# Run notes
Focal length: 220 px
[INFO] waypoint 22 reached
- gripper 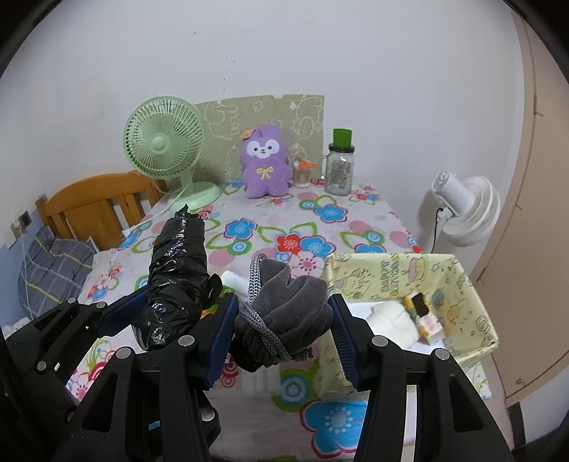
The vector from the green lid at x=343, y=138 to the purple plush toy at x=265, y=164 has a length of 0.219 m.
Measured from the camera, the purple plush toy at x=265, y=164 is 0.565 m away.
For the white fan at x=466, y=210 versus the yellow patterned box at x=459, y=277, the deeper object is the white fan.
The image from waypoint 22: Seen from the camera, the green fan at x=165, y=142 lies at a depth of 0.411 m.
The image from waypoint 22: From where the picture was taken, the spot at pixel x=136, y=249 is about 0.438 m away.
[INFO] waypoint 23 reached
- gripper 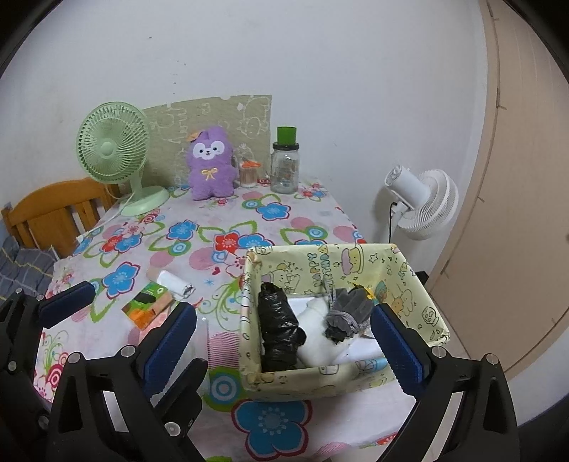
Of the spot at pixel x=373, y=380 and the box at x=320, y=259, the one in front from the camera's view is the spot at pixel x=373, y=380.
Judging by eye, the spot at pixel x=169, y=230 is 0.455 m from the camera.
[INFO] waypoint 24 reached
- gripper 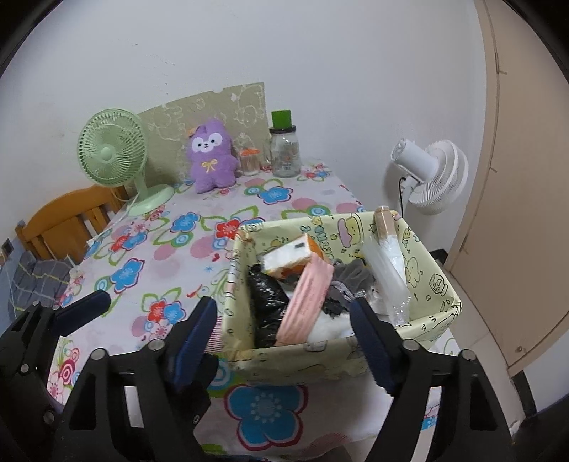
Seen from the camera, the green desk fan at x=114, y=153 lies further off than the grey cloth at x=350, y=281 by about 0.175 m.
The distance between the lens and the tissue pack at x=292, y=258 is 0.204 m.
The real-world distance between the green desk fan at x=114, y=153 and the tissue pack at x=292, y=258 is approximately 0.508 m.
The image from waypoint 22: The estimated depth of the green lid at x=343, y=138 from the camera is 0.511 m.
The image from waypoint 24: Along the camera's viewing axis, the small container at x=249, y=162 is 0.608 m out.
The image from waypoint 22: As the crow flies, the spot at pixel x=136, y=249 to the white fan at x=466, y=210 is 1.003 m.
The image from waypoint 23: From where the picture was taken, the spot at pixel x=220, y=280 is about 0.342 m away.
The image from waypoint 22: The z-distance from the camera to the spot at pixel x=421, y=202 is 0.760 m.
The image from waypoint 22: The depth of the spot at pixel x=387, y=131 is 0.604 m.
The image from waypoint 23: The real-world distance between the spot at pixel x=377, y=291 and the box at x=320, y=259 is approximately 0.108 m.
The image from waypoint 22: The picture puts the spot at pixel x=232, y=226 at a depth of 0.496 m.
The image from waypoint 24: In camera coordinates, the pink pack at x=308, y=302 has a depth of 0.194 m.
